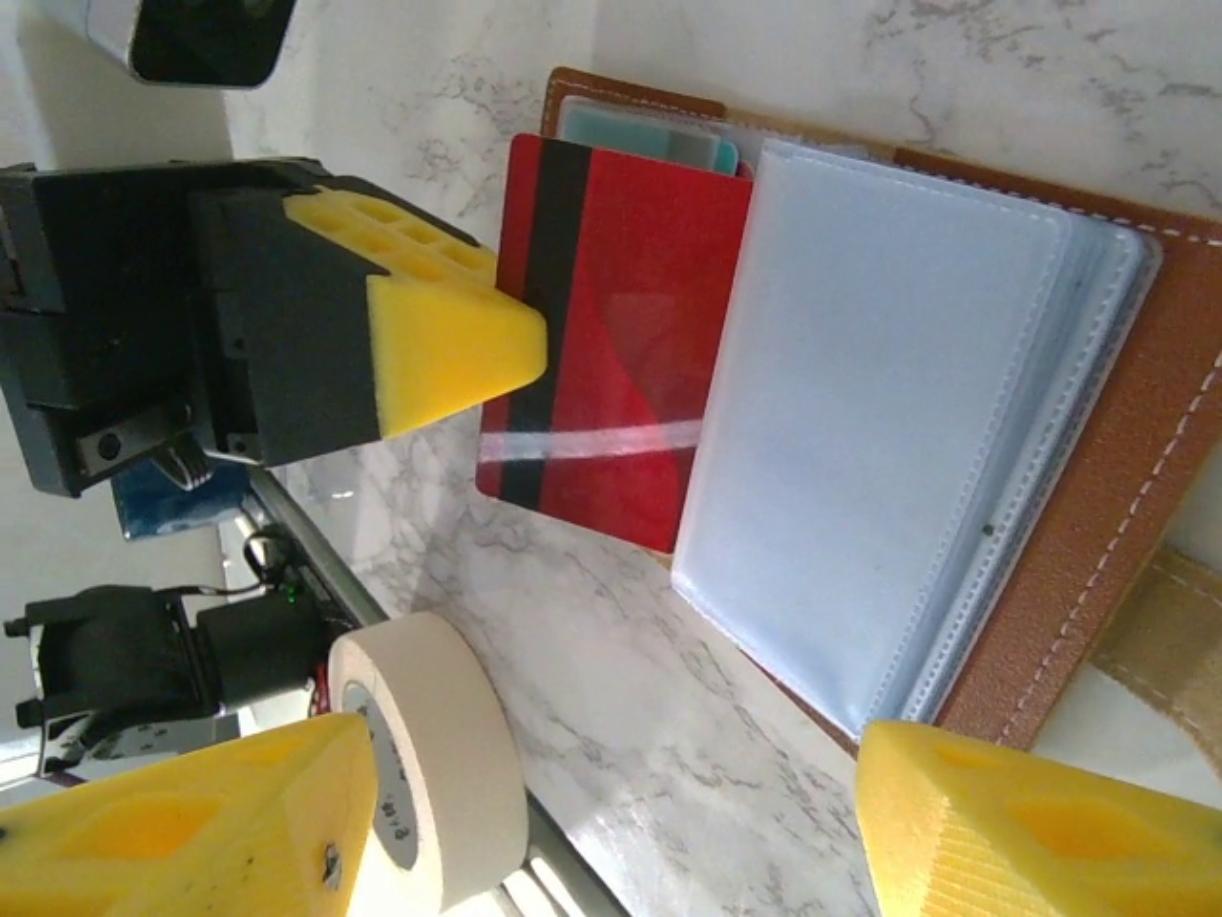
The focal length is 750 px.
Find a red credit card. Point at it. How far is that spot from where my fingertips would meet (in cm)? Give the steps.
Where the fingertips would meet: pixel (615, 755), depth ≈ 9.3 cm
Red credit card: pixel (621, 243), depth ≈ 15.3 cm
Ahead = object depth − fingertip depth = 15.3 − 9.3 = 6.0 cm
Right of the fingertips ≈ 0.2 cm
Down from the fingertips ≈ -8.1 cm
Distance = √(ahead² + right² + down²) = √(6.0² + 0.2² + (-8.1)²) = 10.1 cm
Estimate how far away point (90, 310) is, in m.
0.146
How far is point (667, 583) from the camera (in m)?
0.193
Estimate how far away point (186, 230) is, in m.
0.161
